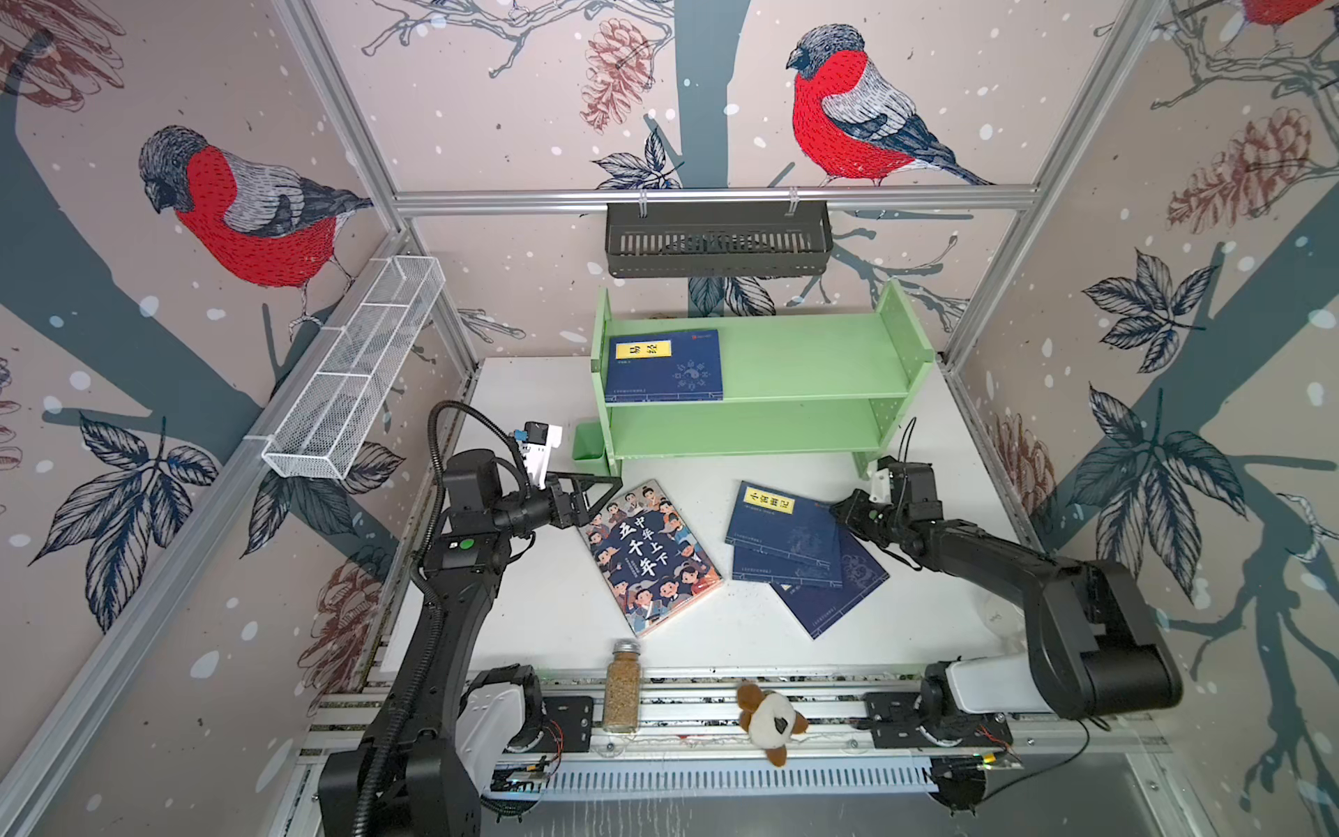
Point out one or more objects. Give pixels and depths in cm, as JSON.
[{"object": "brown white plush toy", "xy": [763, 713], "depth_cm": 72.5}, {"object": "illustrated Chinese history book", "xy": [657, 570], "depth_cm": 87.0}, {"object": "white wire mesh tray", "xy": [352, 390], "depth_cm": 76.3}, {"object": "dark hanging perforated basket", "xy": [670, 238], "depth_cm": 107.7}, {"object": "glass jar of grains", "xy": [623, 681], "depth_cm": 74.0}, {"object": "dark blue bottom book", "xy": [817, 607], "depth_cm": 84.5}]
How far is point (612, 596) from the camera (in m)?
0.85
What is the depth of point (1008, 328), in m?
1.05
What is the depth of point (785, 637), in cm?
82.8
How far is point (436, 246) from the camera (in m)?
1.04
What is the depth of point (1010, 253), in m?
1.01
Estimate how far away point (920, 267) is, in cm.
108.8
